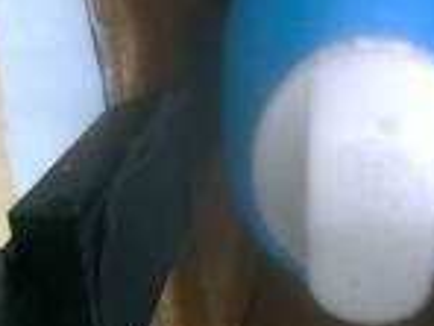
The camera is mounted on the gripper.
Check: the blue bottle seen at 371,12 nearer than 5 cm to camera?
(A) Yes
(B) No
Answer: (B)
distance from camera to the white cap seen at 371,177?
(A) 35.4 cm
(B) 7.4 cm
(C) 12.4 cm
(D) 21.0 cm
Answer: (B)
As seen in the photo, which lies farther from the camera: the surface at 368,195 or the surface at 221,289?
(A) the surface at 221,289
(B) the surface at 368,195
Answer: (A)
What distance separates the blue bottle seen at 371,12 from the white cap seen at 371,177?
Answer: 2.0 cm.
